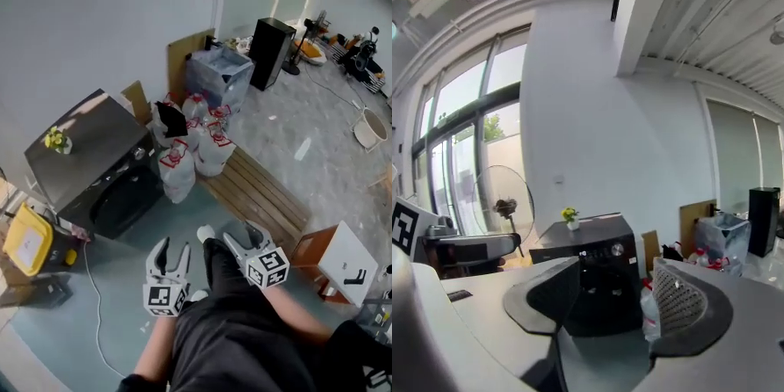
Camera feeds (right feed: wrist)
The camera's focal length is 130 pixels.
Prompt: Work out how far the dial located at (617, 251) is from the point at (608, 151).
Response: 103.6 cm

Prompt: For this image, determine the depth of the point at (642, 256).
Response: 136.4 cm

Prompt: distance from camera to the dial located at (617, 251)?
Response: 64.3 cm

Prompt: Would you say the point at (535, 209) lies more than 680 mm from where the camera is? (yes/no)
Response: Yes

